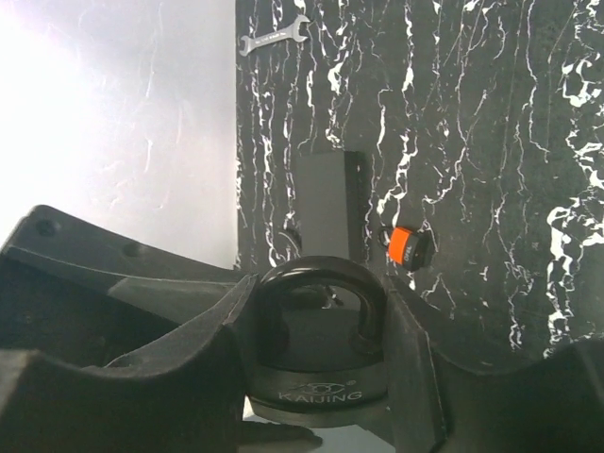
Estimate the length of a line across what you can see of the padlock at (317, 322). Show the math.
Actual span: about 5.9 cm
Edge pixels: (317, 257), (317, 427)
Span in pixels = 427 - 257 = 170 px
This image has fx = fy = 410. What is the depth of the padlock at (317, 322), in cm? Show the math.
Distance = focal length * actual span / span in pixels = 410 * 5.9 / 170 = 14.2 cm
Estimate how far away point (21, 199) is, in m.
0.610
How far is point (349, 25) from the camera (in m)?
0.543
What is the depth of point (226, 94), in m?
0.788
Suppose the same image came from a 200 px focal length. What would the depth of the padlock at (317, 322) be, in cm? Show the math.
Distance = focal length * actual span / span in pixels = 200 * 5.9 / 170 = 6.9 cm
